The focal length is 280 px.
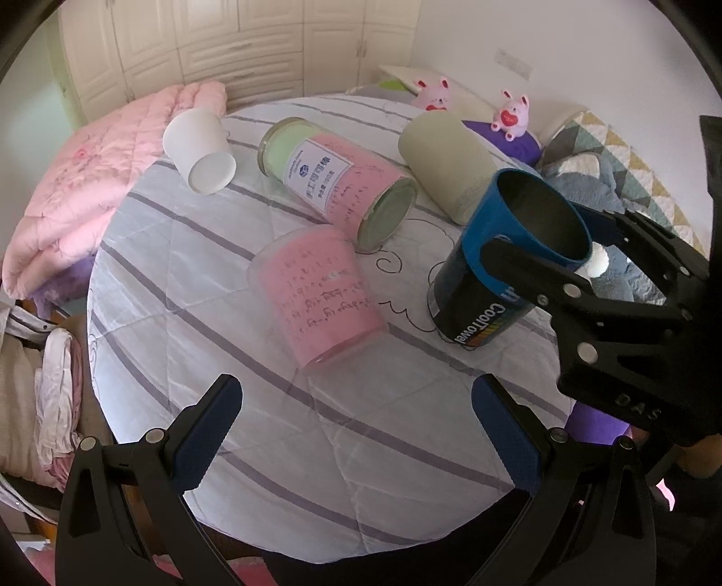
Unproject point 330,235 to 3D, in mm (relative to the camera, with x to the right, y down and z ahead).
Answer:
(-14, -34, 153)

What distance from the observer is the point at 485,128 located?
0.657 m

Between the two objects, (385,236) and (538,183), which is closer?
(538,183)

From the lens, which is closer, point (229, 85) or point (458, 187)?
point (458, 187)

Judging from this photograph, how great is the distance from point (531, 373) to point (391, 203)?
167 millimetres

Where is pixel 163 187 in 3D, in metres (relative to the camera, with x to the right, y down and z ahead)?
(-0.218, -0.124, 0.244)

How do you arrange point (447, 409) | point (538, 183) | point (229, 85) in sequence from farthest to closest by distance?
point (229, 85)
point (447, 409)
point (538, 183)

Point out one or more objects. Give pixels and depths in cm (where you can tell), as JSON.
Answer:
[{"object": "short pink cup", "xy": [318, 293], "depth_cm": 13.6}, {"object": "pink quilt", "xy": [85, 180]}, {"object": "white cup", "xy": [201, 150], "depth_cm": 20.2}, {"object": "beige cup", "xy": [446, 160], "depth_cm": 21.1}, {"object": "tall pink-and-green cup", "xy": [339, 178], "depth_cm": 18.0}]

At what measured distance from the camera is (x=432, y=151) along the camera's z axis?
21.9cm

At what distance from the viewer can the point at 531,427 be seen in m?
0.066

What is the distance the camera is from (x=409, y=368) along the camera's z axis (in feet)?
0.575

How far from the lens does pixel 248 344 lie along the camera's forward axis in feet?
0.565

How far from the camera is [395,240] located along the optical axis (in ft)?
0.745

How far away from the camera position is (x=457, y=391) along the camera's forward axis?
16.9 centimetres

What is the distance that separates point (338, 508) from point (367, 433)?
0.051 m

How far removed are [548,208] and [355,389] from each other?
16.2 cm

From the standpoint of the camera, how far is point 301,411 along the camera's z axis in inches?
6.12

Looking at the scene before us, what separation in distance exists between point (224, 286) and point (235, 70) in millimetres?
1849
